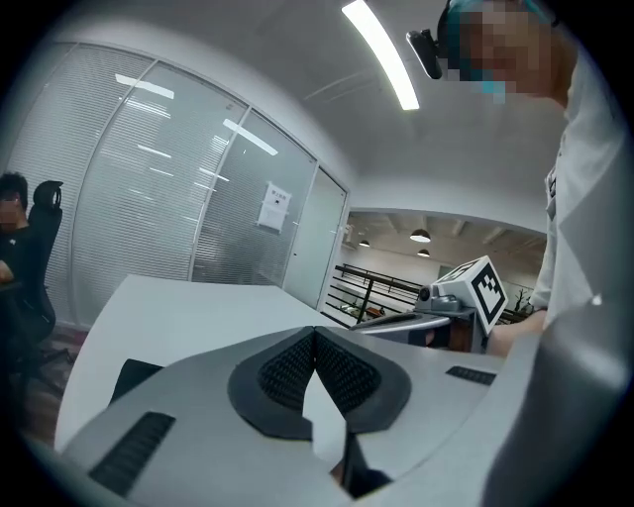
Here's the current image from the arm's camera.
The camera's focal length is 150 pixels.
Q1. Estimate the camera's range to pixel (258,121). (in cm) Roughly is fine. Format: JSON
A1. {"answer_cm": 114}

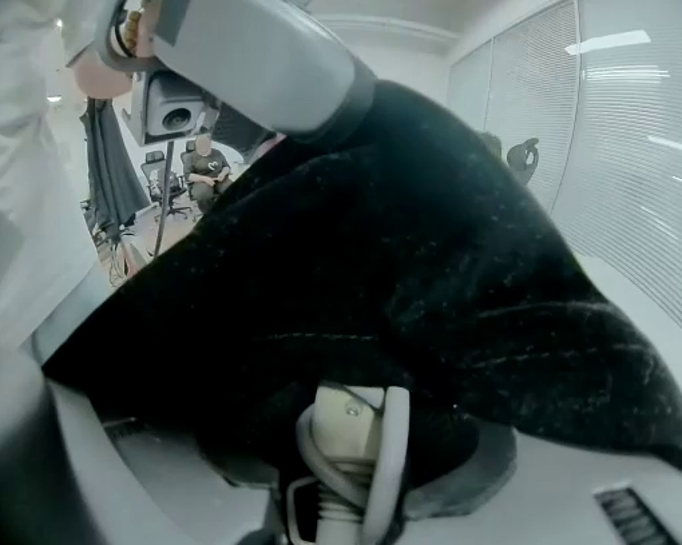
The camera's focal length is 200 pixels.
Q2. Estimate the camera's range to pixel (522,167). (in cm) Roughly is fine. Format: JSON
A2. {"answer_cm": 72}

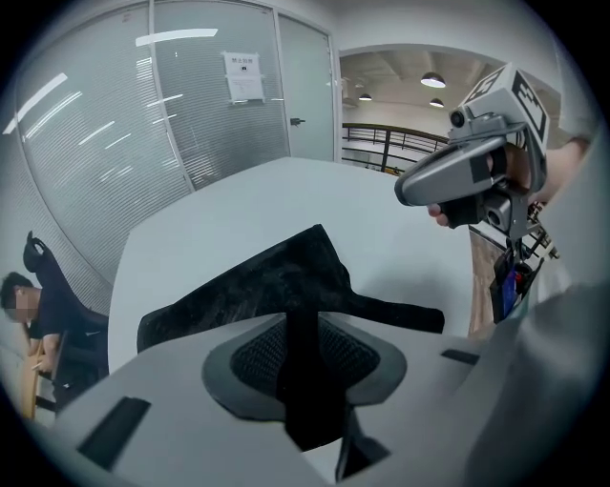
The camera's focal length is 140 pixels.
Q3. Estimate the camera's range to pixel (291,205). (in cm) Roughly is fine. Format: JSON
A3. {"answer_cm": 37}

